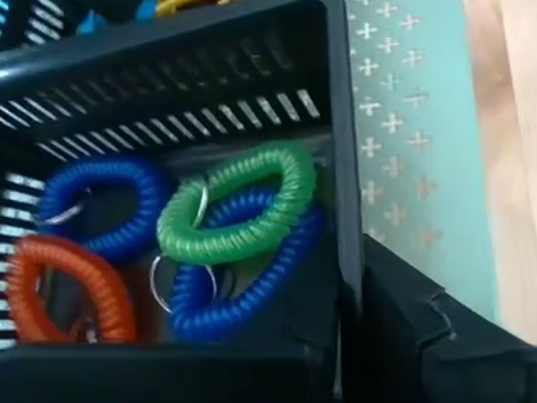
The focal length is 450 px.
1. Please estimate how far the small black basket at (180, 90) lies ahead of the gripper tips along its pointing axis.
about 4.6 centimetres
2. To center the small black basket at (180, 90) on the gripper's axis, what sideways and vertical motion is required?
4.8 centimetres to the left and 3.3 centimetres up
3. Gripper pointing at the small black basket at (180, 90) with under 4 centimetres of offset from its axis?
no
